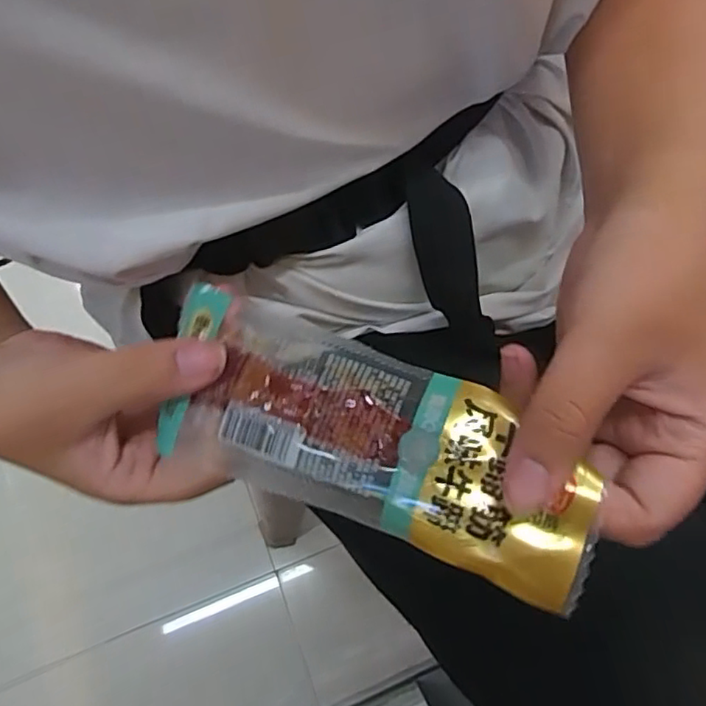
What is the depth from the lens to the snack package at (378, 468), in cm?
22.0
